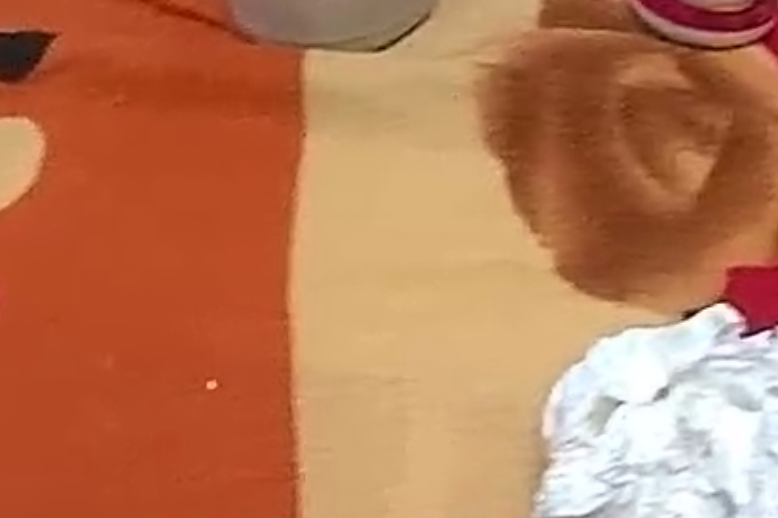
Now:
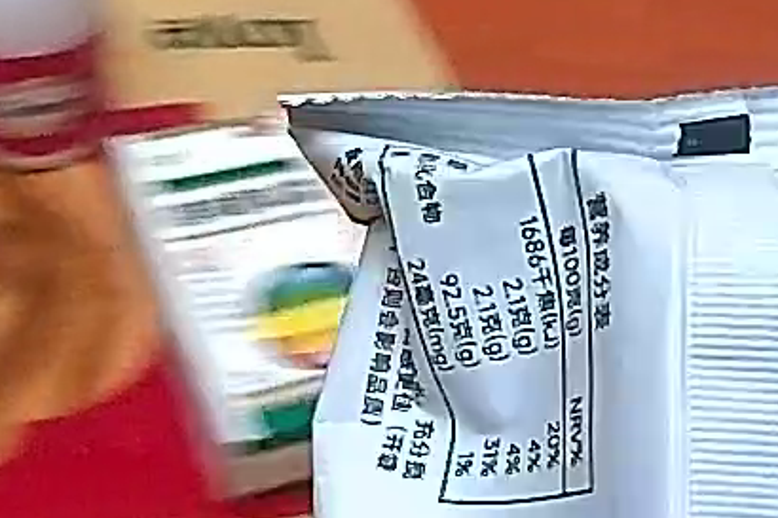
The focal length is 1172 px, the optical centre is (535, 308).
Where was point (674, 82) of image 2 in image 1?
out of view
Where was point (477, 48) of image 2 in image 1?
out of view
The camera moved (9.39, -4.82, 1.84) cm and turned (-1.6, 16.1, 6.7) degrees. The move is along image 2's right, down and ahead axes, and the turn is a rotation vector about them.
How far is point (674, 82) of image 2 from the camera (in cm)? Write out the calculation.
Same point in image 1: out of view, so can't triangulate
Depth by eye ≈ 41.6 cm
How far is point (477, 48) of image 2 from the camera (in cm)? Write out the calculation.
Same point in image 1: out of view, so can't triangulate
Depth by eye ≈ 40.6 cm
